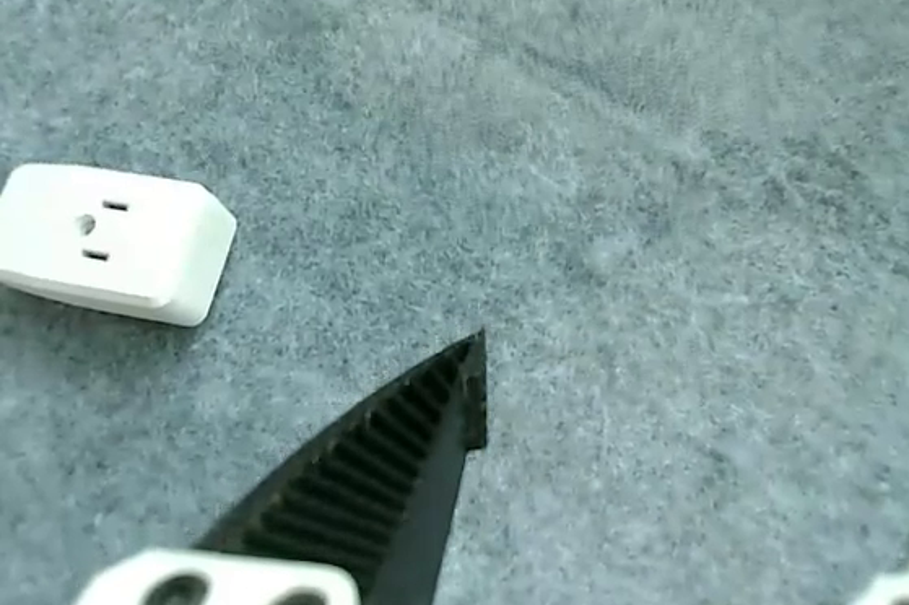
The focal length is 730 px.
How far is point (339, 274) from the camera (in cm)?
17.6
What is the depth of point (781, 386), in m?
0.17
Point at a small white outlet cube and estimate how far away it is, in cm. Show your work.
Position in the image: (113, 241)
Edges: (101, 310), (124, 173)
Span in the image = √((124 − 101)² + (310 − 173)²) = 139 px
Physical span ≈ 3.0 cm
Depth = focal length × physical span / span in the image = 730 × 3.0 / 139 = 15.8 cm
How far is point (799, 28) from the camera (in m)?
0.19
